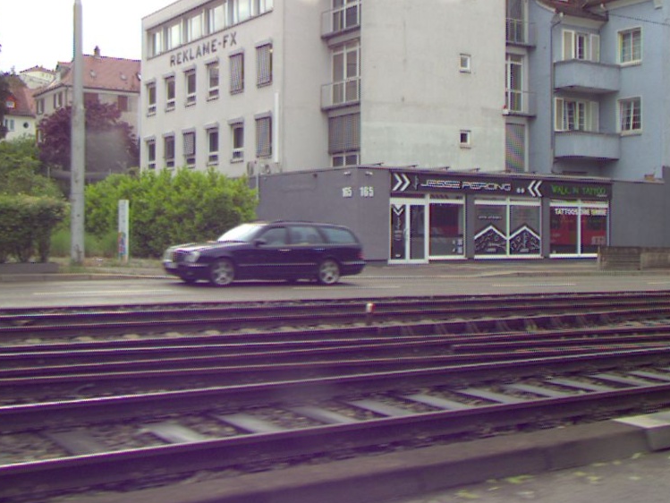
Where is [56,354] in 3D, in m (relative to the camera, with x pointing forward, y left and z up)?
(8.47, 2.74, -0.98)

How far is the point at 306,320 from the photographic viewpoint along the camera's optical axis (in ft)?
41.6

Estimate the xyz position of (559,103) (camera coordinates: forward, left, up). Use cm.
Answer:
(4203, -1028, 662)

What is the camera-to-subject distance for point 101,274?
19975 millimetres

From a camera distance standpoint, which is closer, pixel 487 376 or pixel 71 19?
pixel 487 376

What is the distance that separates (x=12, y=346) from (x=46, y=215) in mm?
11529

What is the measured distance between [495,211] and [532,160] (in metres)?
8.17

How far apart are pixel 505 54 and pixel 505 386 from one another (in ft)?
116

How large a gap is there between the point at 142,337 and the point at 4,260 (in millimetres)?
11179

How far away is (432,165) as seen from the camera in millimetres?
32504

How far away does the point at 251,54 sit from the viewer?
39.3 meters

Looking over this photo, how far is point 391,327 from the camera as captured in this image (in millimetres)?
11872

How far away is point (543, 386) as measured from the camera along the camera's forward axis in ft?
27.1

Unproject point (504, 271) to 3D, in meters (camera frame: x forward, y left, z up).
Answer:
(26.23, -4.84, -0.55)

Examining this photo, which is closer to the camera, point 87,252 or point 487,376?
point 487,376

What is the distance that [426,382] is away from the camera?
325 inches

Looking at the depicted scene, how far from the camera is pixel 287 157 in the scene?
37860mm

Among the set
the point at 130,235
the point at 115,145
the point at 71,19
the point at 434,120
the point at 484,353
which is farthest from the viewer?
the point at 115,145

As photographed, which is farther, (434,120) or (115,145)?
(115,145)

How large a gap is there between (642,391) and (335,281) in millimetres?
12621

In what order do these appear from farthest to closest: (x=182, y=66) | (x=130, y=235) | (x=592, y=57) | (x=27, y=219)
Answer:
(x=182, y=66) → (x=592, y=57) → (x=130, y=235) → (x=27, y=219)

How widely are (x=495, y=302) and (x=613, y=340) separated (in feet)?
17.0

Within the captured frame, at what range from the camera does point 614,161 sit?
42.3 meters
